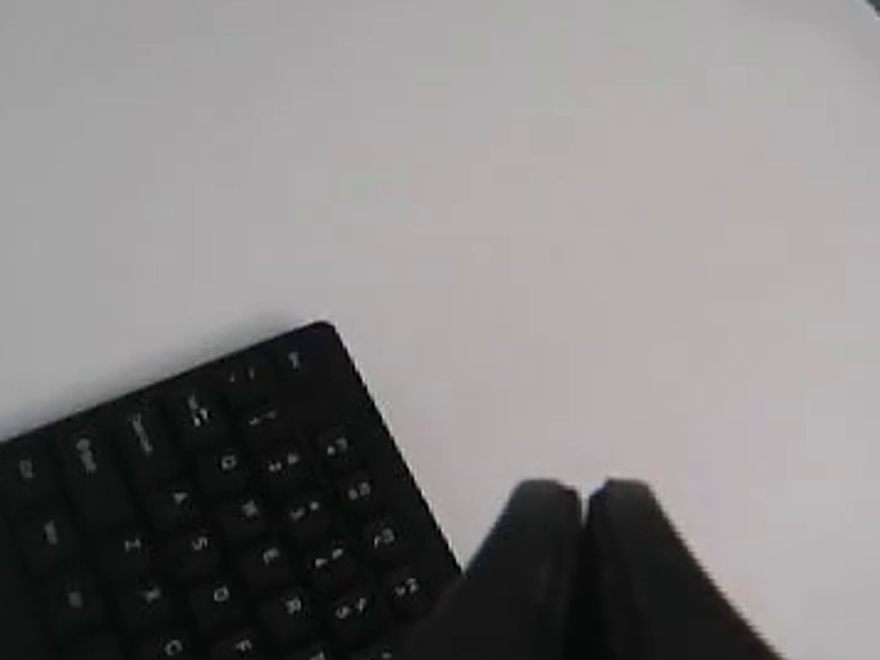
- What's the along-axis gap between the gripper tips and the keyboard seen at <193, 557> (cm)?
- To be level with the keyboard seen at <193, 557>, the gripper must still advance 24.9 centimetres.
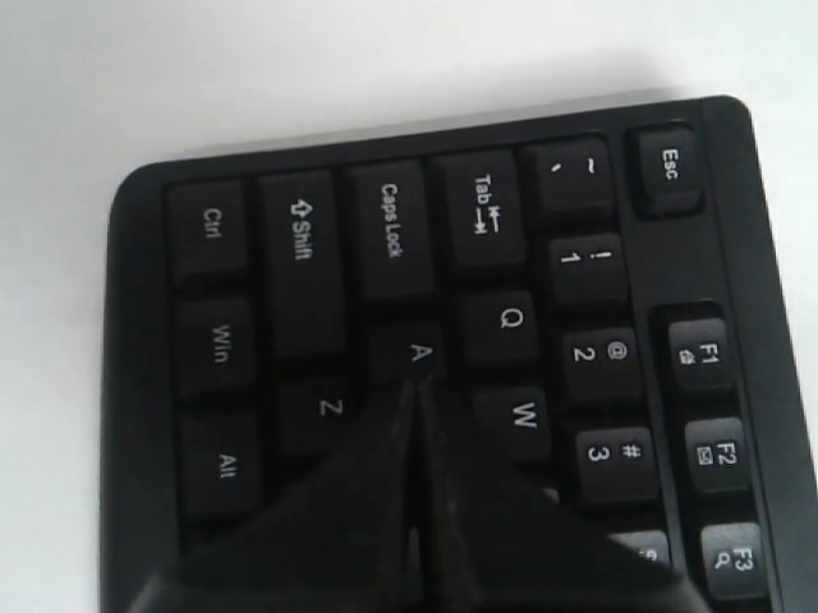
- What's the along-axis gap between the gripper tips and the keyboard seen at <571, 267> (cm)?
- To be level with the keyboard seen at <571, 267>, the gripper must still advance 1.9 centimetres.
